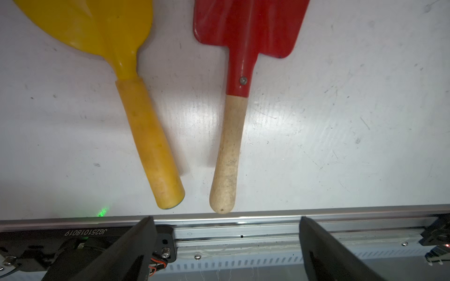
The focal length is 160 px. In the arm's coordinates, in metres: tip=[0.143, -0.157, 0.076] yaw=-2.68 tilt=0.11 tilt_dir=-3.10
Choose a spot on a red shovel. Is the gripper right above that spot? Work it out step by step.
Red shovel: at (255, 26)
Going straight down, the gripper lands at: (221, 187)
Offset right in the picture ≈ 0.026 m
Offset up in the picture ≈ 0.099 m
Picture right, in the arm's axes = (cos(yaw), sin(yaw)) = (cos(-2.68), sin(-2.68)) = (-0.895, -0.445)
Picture up, in the arm's axes = (-sin(yaw), cos(yaw)) = (0.445, -0.895)
Move = offset right · picture right + offset up · picture up = 0.026 · (-0.895, -0.445) + 0.099 · (0.445, -0.895) = (0.021, -0.100) m
New position = tip + move = (0.143, -0.157) + (0.021, -0.100) = (0.164, -0.257) m
Length of the move = √(0.021² + (-0.100)²) = 0.102 m
Lined up (within 0.02 m)? 0.102 ≥ 0.02, so no
